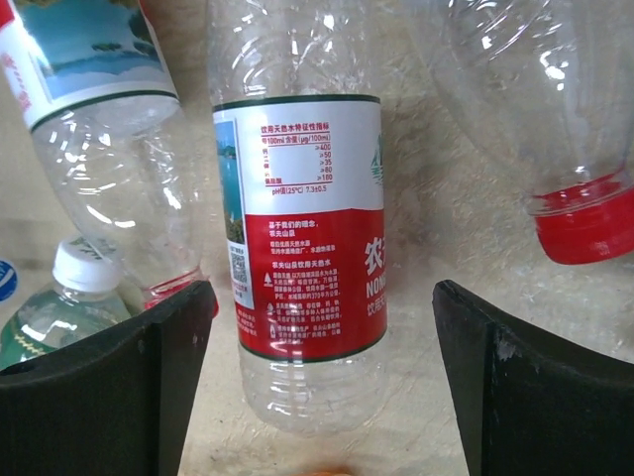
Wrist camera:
(1) For the shortest reach from an image edge to the green bottle at (75, 307), should the arm enter from the left or right edge? Answer in JSON.
Solution: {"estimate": "left"}
(2) If two balls were rolled at equal speed straight from the camera, one to the red cap at (588, 233) and one to the green bottle at (75, 307), which object would be hit later, the green bottle at (75, 307) or the red cap at (588, 233)? Answer in JSON.
Solution: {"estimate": "the green bottle"}
(3) Which direction would be a mistaken instruction for sliding from the green bottle at (75, 307) over to the red cap at (588, 233) in this image, left or right? Answer in JSON.
Solution: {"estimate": "left"}
(4) If one arm comes in from the left edge of the photo and another from the right, which arm is nearer to the red cap at (588, 233), left or right? Answer in JSON.
Solution: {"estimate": "right"}
(5) If a torch held at the camera lights two identical objects, which ends up lit more strongly, the red cap at (588, 233) or the green bottle at (75, 307)? Answer in JSON.
Solution: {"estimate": "the red cap"}
